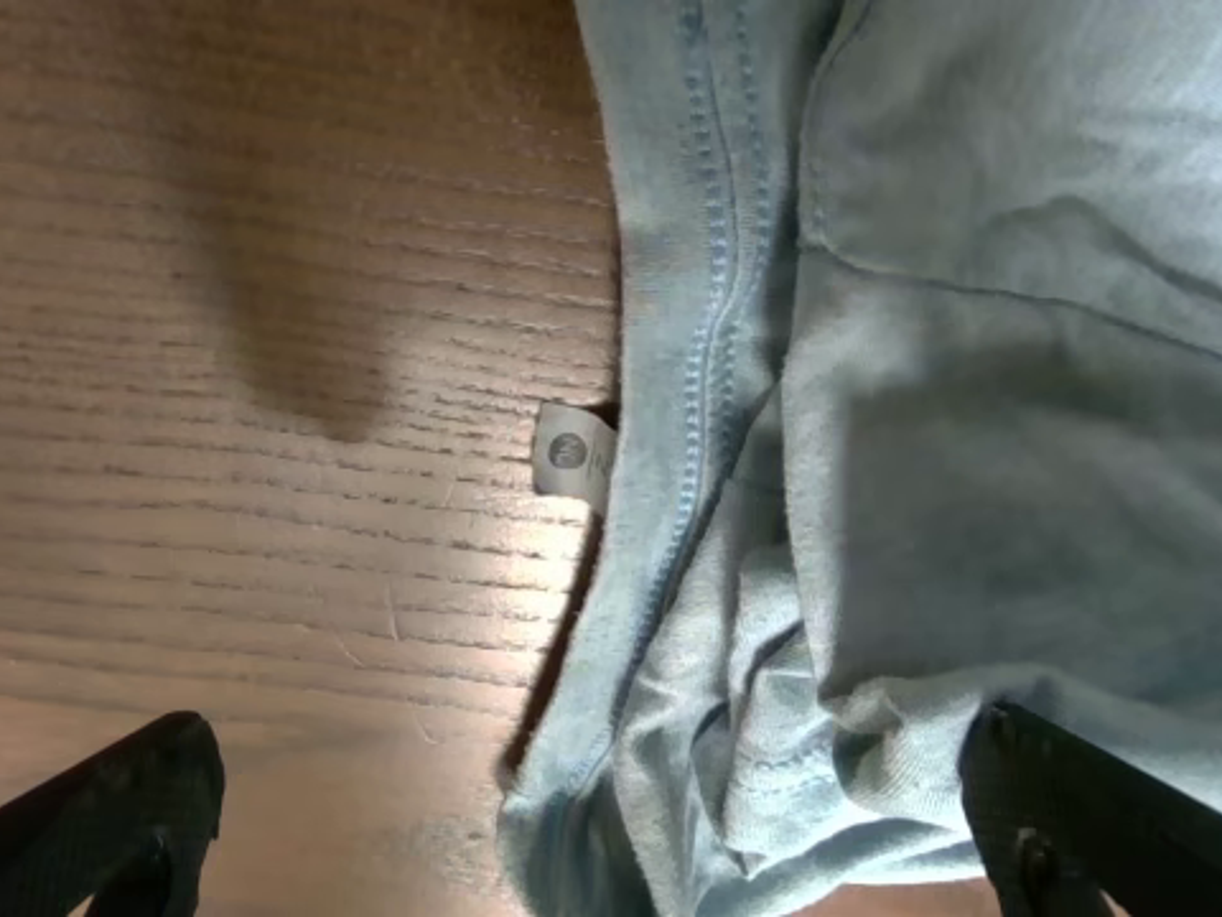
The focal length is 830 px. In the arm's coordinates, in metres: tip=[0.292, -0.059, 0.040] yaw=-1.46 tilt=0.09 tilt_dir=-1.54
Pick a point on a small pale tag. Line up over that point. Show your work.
Small pale tag: at (574, 447)
Spot straight below the gripper: (562, 519)
Error right in the picture ~ 0.003 m
Error up in the picture ~ 0.014 m
Picture right, in the arm's axes = (cos(yaw), sin(yaw)) = (cos(-1.46), sin(-1.46)) = (0.111, -0.994)
Picture up, in the arm's axes = (-sin(yaw), cos(yaw)) = (0.994, 0.111)
Move = error right * picture right + error up * picture up = 0.003 * (0.111, -0.994) + 0.014 * (0.994, 0.111) = (0.014, -0.001) m
New position = tip + move = (0.292, -0.059) + (0.014, -0.001) = (0.306, -0.060) m
Length of the move = sqrt(0.014**2 + (-0.001)**2) = 0.014 m
Lined up before the move (within 0.02 m)? 0.014 < 0.02, so yes
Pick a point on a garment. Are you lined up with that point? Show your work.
Garment: at (1009, 459)
Spot straight below the gripper: (562, 519)
Error right in the picture ~ 0.068 m
Error up in the picture ~ 0.018 m
Picture right, in the arm's axes = (cos(yaw), sin(yaw)) = (cos(-1.46), sin(-1.46)) = (0.111, -0.994)
Picture up, in the arm's axes = (-sin(yaw), cos(yaw)) = (0.994, 0.111)
Move = error right * picture right + error up * picture up = 0.068 * (0.111, -0.994) + 0.018 * (0.994, 0.111) = (0.025, -0.066) m
New position = tip + move = (0.292, -0.059) + (0.025, -0.066) = (0.317, -0.125) m
Length of the move = sqrt(0.025**2 + (-0.066)**2) = 0.071 m
Lined up (within 0.02 m)? 0.071 >= 0.02, so no
